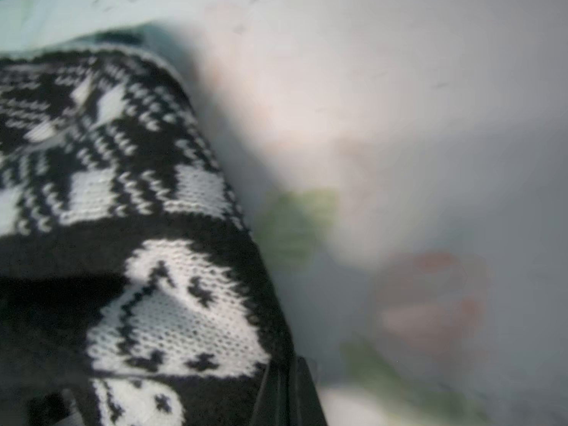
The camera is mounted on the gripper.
Input: Could you estimate how far the spot at pixel (439, 111) is from the camera?
Output: The camera is 94 mm from the spot at pixel (439, 111).
Input: Checking: how far is the spot at pixel (307, 9) from my camera right now?
Output: I'd say 112 mm.
Input: Can you tell how much farther the camera is from the spot at pixel (211, 13) than from the spot at pixel (414, 70)?
Output: 32 mm more distance.
Input: Is the spot at pixel (399, 349) more distant from the camera than 40 mm?
Output: yep
Input: Farther one, the spot at pixel (564, 159) or the spot at pixel (19, 176)?
Output: The spot at pixel (19, 176), by depth.
Input: What distance separates the spot at pixel (399, 349) from the spot at pixel (414, 70)?
Output: About 96 mm apart.
